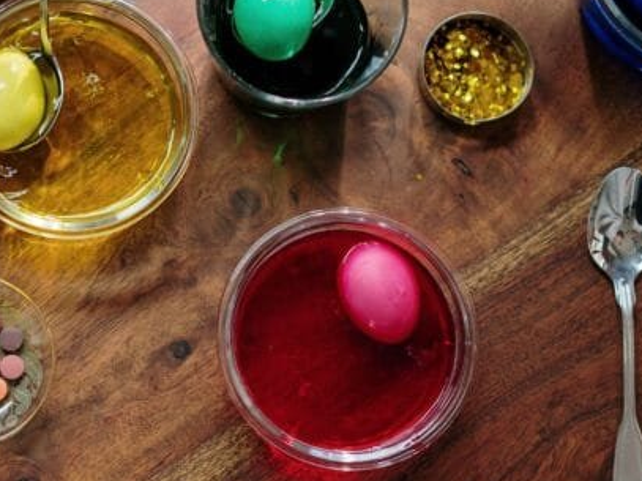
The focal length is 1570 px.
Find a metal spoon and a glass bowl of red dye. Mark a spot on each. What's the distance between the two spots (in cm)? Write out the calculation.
Metal spoon: at (622, 265), depth ~ 85.3 cm
Glass bowl of red dye: at (332, 354), depth ~ 84.5 cm
Offset across the image ~ 16.6 cm
Depth offset = 85.3 - 84.5 = 0.8 cm
Distance = sqrt(offset across the image**2 + depth offset**2) = sqrt(16.6**2 + 0.8**2) = 16.6 cm
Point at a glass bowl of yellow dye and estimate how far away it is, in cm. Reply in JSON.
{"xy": [93, 122], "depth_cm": 86.3}
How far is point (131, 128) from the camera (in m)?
0.864
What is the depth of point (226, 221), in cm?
85.9
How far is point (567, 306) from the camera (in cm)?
85.5
